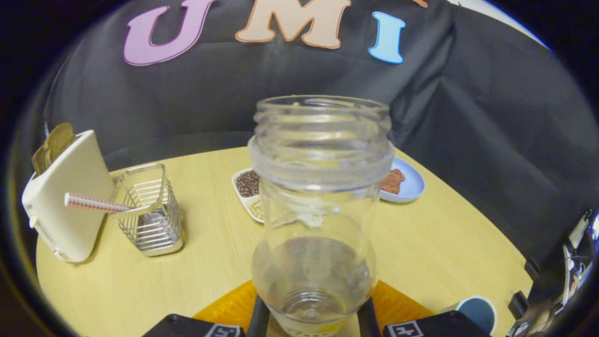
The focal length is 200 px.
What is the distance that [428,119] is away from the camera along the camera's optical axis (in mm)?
866

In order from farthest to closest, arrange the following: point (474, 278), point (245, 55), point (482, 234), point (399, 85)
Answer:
point (399, 85) → point (245, 55) → point (482, 234) → point (474, 278)

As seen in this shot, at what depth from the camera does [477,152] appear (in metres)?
0.688

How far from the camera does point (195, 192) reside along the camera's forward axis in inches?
13.66

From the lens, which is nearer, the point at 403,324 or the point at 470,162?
the point at 403,324

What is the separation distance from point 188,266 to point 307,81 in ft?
2.033

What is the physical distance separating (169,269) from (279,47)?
63.9 centimetres

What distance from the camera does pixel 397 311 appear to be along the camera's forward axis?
0.233ft

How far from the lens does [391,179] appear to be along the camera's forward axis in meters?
0.421

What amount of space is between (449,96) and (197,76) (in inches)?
41.67

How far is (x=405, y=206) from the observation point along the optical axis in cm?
37.6

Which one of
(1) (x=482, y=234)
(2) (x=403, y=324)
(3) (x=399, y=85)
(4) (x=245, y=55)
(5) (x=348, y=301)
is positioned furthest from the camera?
(3) (x=399, y=85)

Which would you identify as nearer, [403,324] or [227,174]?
[403,324]

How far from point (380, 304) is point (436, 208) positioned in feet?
1.305

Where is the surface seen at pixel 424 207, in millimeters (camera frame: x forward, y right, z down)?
(376, 272, 89)

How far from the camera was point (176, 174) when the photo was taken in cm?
39.2

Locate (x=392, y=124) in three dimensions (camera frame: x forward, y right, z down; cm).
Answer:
(80.4, 39.4, -23.0)

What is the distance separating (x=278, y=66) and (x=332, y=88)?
198mm

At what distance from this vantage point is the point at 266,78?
0.543 m

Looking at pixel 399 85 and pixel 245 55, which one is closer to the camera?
pixel 245 55

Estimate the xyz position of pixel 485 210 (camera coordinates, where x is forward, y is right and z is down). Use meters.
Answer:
(0.661, 0.898, 0.190)

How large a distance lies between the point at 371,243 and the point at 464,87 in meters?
1.013

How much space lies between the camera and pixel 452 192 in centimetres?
45.5
